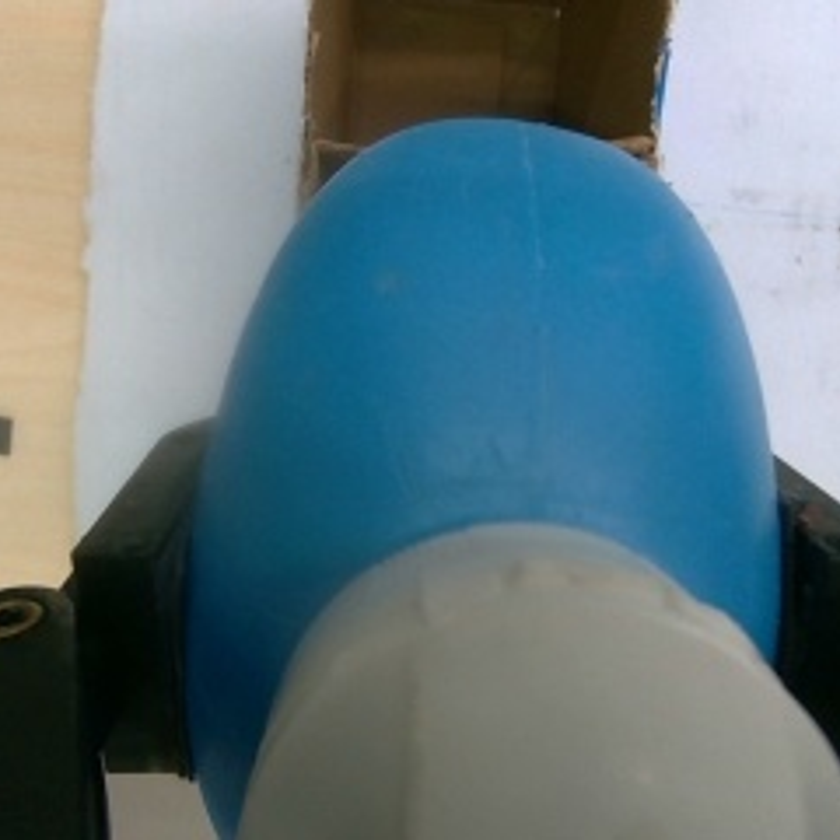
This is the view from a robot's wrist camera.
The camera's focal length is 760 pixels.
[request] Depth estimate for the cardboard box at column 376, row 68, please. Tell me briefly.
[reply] Roughly 0.360 m from the viewpoint.
